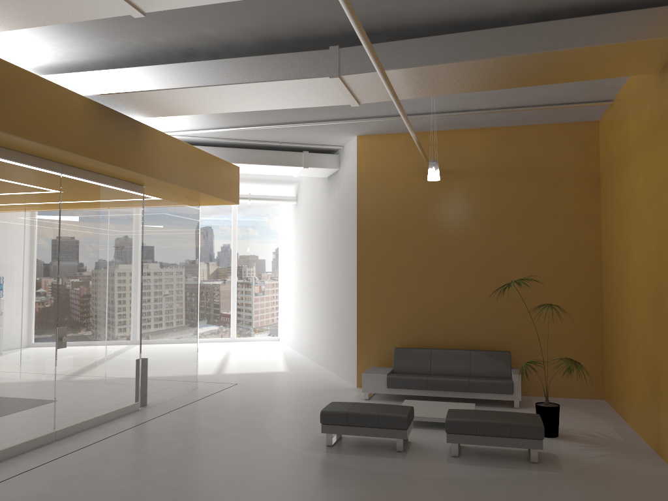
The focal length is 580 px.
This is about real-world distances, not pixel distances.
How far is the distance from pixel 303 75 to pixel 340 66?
40cm

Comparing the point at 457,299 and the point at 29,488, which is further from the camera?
the point at 457,299

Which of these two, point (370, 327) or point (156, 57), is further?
point (370, 327)

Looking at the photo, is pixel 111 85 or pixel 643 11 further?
pixel 111 85

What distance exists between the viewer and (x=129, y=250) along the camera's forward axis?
8.25 metres

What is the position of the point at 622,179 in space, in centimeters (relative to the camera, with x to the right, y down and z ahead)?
(391, -96, 783)

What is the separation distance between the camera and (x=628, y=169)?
7503 mm

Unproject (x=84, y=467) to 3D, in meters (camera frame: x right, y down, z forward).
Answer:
(-2.52, 2.19, 5.84)

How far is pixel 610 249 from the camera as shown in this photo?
28.4ft

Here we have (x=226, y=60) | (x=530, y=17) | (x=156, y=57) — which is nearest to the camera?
(x=530, y=17)

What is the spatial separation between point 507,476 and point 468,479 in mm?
405

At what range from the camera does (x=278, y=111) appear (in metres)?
8.94

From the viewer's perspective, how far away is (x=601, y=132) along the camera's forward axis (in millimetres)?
9261

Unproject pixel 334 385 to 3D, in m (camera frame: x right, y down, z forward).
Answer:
(0.02, 2.43, 10.44)

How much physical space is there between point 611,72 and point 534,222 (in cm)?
382

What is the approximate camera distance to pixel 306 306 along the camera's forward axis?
1433 cm

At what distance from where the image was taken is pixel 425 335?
392 inches

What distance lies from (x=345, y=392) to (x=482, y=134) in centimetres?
498

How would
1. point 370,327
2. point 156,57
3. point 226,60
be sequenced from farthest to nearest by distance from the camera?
point 370,327 → point 156,57 → point 226,60

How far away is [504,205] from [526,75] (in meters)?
3.86

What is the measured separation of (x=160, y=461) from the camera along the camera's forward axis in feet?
19.8

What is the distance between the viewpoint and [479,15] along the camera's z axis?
5.69m

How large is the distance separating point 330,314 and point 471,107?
5.26m
